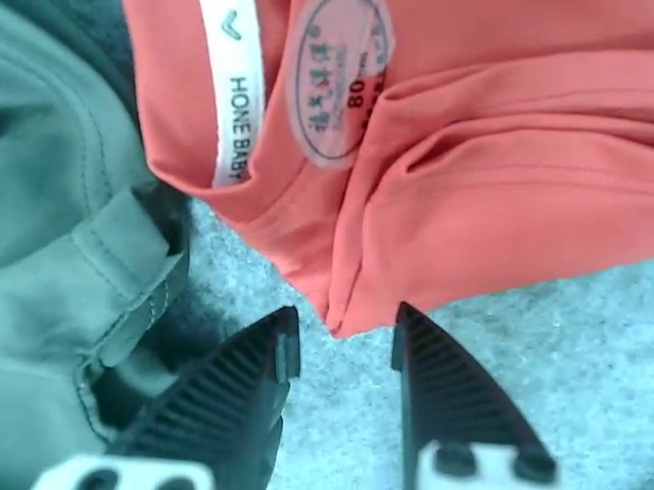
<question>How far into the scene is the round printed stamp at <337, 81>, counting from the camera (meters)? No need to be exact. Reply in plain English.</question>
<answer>The round printed stamp at <337, 81> has a depth from the camera of 0.10 m.</answer>
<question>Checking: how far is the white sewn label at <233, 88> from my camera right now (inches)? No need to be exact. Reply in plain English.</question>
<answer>Measured from the camera, the white sewn label at <233, 88> is 4 in away.</answer>
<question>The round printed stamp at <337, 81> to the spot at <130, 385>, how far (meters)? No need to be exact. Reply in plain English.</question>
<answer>The vector from the round printed stamp at <337, 81> to the spot at <130, 385> has a length of 0.10 m.</answer>
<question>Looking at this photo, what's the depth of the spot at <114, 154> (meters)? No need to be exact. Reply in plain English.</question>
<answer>Relative to the camera, the spot at <114, 154> sits at a depth of 0.10 m.</answer>
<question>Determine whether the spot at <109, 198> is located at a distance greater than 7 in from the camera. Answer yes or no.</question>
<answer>no</answer>
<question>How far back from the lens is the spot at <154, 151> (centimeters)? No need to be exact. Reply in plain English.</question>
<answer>Along the camera's viewing axis, the spot at <154, 151> is 10 cm out.</answer>
